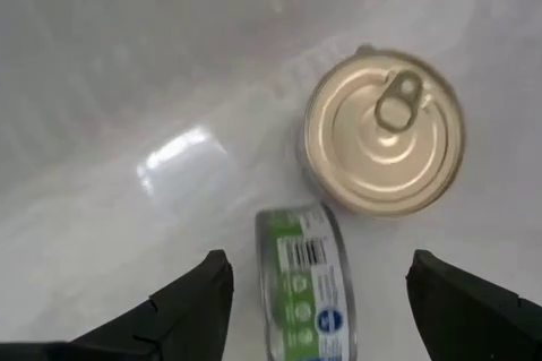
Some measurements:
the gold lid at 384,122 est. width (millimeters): 85
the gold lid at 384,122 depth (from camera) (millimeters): 190
